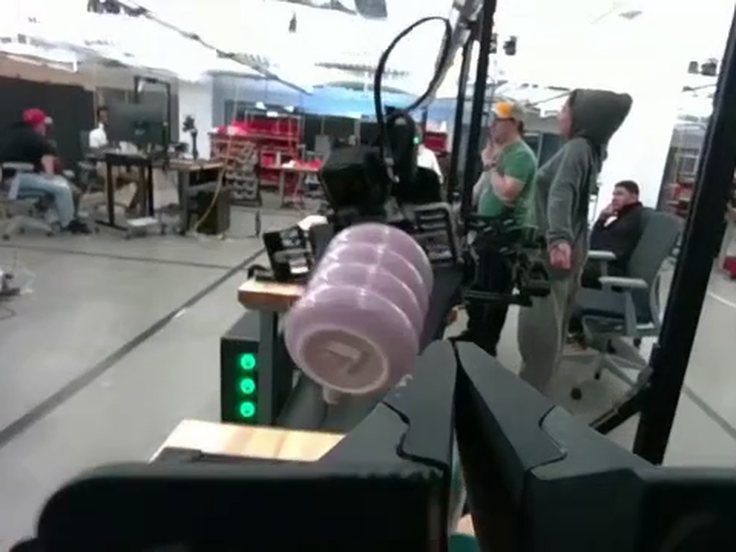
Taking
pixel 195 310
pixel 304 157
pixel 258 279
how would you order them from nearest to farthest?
pixel 258 279 → pixel 195 310 → pixel 304 157

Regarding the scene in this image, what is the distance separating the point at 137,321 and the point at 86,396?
100.5 cm

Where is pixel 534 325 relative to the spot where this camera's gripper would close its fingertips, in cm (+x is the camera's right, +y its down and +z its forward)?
(79.4, 22.3, 224.8)

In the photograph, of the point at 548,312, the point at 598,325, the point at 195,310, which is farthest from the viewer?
the point at 195,310

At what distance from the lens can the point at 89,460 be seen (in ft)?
7.091

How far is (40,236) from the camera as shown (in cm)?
549.6

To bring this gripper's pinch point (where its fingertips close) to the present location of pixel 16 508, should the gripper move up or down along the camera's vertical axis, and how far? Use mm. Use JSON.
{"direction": "down", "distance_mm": 818}

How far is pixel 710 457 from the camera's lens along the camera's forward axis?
225.2 cm

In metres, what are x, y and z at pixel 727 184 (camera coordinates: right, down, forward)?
(0.443, -0.113, 0.568)

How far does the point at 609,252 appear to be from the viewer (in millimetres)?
3042

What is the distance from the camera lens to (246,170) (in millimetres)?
5642

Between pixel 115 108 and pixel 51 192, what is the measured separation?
1054 millimetres

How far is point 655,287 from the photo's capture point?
273.4 centimetres

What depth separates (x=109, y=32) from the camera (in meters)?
5.108

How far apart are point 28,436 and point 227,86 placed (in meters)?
4.115

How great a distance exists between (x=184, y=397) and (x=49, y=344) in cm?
112.8

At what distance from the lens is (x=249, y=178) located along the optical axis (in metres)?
5.671

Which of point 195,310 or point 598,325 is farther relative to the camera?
point 195,310

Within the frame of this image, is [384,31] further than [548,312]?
Yes

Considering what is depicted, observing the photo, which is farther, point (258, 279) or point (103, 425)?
point (103, 425)

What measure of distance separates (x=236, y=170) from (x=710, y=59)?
15.499ft

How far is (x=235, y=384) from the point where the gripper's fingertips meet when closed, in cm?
227.9

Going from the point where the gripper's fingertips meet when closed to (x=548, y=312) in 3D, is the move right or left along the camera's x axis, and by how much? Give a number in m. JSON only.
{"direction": "right", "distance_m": 0.834}

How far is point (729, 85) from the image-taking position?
547 millimetres

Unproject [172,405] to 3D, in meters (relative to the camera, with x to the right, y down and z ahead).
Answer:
(-0.980, 0.656, 2.603)

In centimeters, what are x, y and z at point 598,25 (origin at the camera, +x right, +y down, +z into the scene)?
(203.6, -221.4, 418.8)

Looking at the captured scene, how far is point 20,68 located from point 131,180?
1351mm
